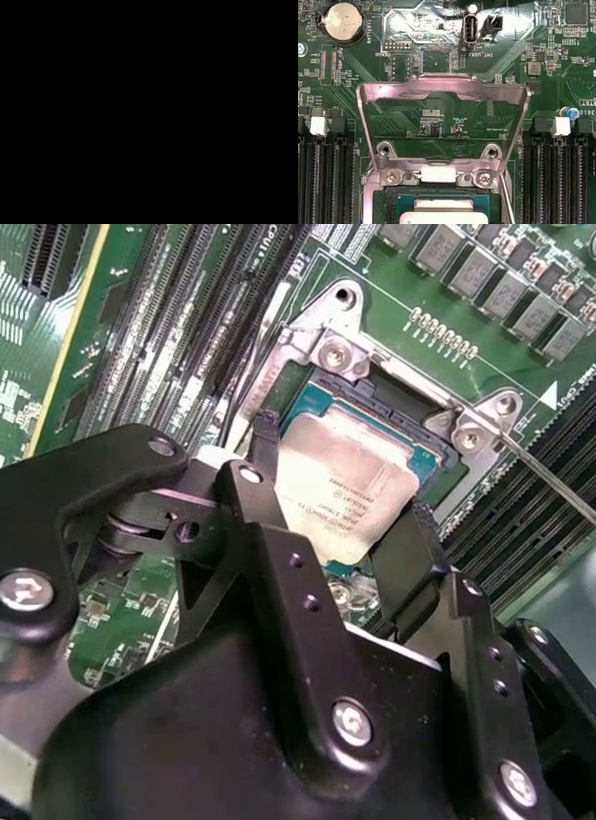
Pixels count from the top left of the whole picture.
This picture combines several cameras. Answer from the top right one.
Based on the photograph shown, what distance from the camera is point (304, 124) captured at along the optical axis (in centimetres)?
14.5

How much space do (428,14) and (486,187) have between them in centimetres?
9.5

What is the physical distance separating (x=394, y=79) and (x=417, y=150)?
3.9 centimetres

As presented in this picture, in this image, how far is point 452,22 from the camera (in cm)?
16.6

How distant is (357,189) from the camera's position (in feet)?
0.519

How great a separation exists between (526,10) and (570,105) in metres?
0.055

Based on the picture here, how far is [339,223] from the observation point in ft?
0.515

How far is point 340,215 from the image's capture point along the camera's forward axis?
15.7 centimetres

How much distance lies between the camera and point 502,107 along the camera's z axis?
0.543 feet

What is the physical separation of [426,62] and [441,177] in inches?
2.37

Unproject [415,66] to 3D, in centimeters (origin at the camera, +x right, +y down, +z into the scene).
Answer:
(-1.7, -2.4, 16.4)

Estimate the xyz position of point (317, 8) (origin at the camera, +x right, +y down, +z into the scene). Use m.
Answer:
(-0.070, -0.055, 0.162)

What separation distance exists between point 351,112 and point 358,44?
3.6 cm

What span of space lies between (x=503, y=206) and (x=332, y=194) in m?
0.088

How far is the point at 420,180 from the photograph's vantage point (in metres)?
0.157

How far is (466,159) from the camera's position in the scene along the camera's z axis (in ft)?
0.536

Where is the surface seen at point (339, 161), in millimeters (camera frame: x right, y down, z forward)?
(-55, 26, 157)

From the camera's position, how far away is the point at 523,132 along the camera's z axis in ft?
0.541
